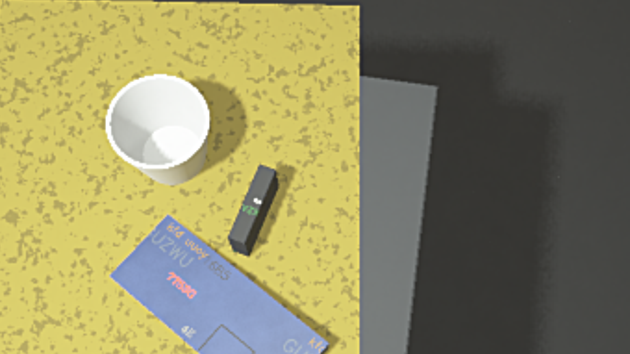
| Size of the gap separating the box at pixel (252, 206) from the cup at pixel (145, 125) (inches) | 2 |
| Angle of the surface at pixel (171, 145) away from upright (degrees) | 90 |
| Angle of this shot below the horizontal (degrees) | 69 |
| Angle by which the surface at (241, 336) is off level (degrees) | 8 |
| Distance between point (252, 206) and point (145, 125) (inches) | 6 |
